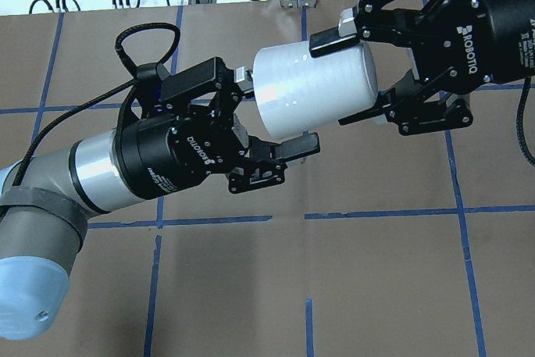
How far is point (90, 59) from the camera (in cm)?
104.7
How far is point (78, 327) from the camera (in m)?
0.828
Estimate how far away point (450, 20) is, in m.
0.379
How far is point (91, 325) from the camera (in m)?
0.831
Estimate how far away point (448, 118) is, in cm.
44.1
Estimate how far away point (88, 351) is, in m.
0.812
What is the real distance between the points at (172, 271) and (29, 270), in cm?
41.4
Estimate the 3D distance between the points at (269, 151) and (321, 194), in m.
0.363
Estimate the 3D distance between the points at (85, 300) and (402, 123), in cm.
60.6
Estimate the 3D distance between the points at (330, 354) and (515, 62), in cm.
52.3
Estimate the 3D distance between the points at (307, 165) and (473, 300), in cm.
34.1
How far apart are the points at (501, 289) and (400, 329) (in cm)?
16.8
